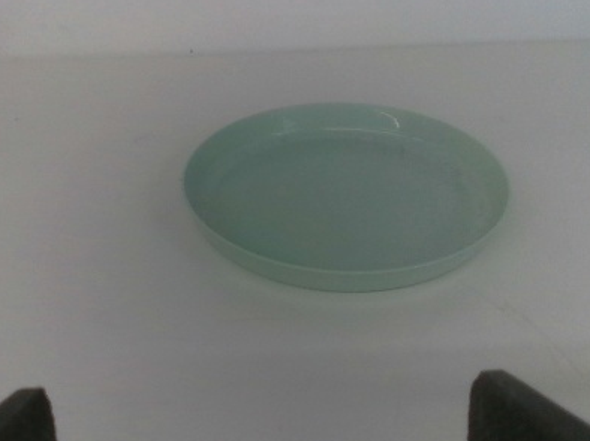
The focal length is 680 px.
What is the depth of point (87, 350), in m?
0.318
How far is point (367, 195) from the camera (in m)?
0.413
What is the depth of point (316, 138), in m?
0.472
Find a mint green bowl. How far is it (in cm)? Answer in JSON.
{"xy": [345, 193], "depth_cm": 41.5}
